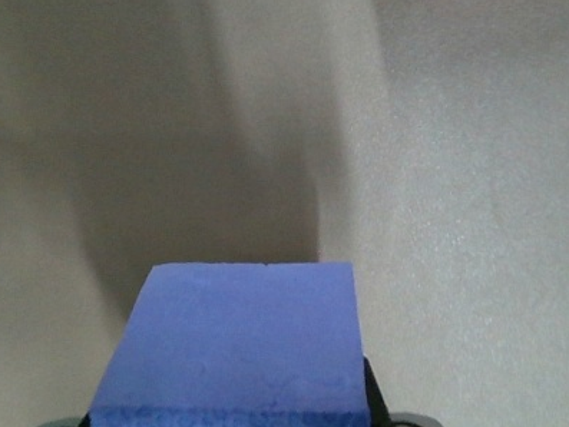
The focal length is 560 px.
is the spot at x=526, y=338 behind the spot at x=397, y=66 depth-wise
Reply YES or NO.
YES
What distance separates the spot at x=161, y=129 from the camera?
Somewhere near 7.2 inches.
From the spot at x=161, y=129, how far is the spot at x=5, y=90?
approx 2.1 inches
